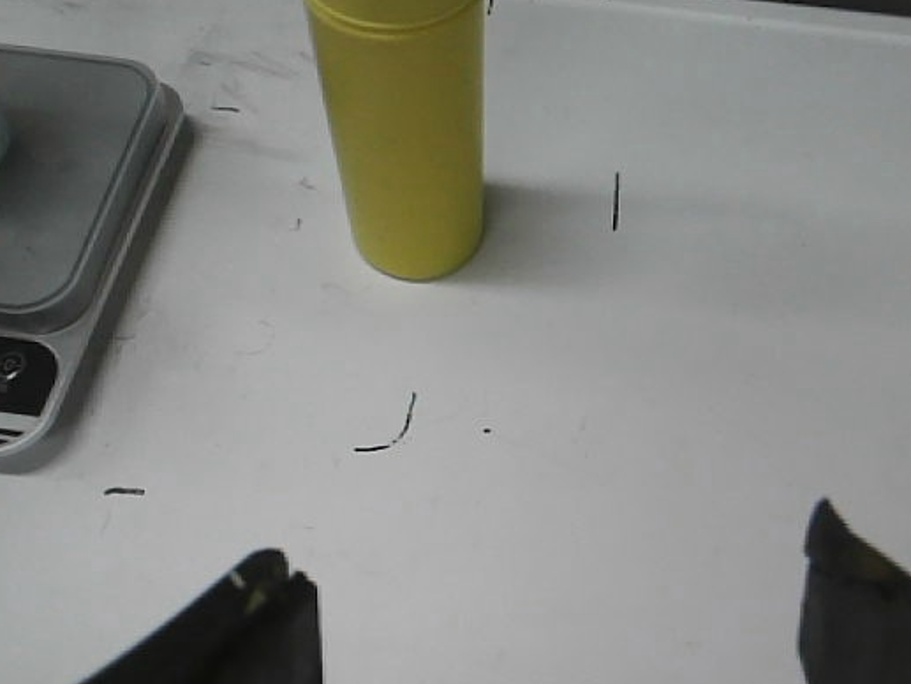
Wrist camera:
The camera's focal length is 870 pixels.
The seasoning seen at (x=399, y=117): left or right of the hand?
Left, I think.

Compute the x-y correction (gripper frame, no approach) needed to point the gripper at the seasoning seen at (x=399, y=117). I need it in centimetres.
It's 5.5 centimetres to the left and 4.5 centimetres up.

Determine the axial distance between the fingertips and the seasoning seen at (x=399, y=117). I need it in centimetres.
Approx. 22.9 centimetres.

